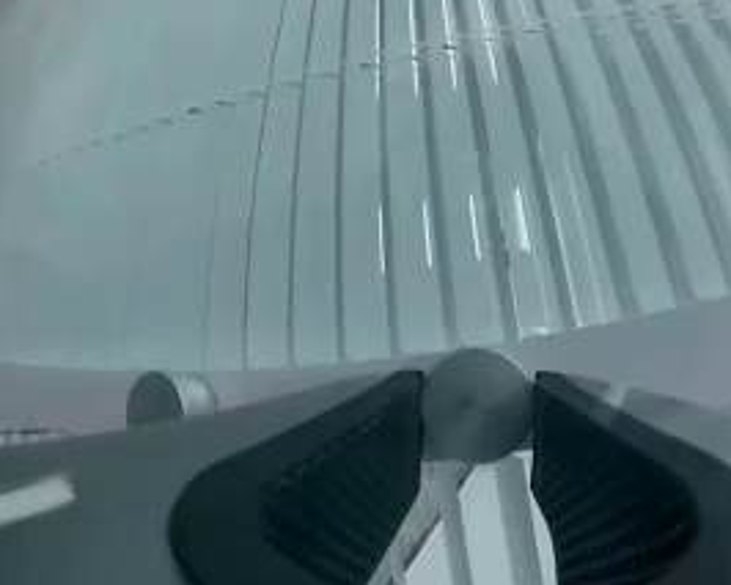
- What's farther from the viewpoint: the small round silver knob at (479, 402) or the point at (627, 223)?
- The point at (627, 223)
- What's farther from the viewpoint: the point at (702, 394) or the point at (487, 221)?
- The point at (487, 221)
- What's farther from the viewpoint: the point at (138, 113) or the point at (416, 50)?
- The point at (138, 113)
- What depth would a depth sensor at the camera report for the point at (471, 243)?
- 15.9 centimetres
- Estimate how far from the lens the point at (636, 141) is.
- 13.6 centimetres
